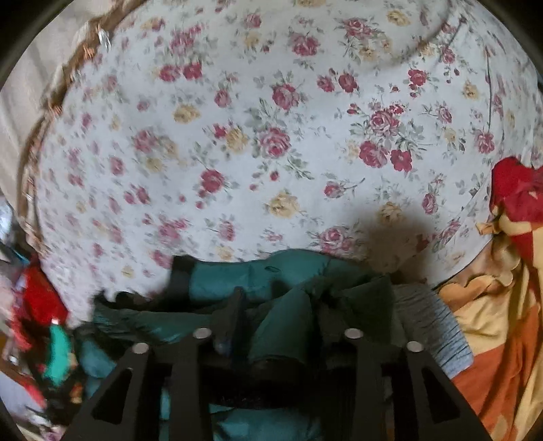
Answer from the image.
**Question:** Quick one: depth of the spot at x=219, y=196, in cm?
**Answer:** 20.7 cm

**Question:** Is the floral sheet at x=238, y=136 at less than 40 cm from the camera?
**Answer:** yes

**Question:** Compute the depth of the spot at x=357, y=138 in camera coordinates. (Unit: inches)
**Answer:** 6.4 in

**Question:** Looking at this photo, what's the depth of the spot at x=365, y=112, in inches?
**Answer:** 6.3 in

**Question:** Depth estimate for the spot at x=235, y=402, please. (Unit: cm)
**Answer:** 6.9 cm

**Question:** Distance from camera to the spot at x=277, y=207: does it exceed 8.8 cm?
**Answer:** yes

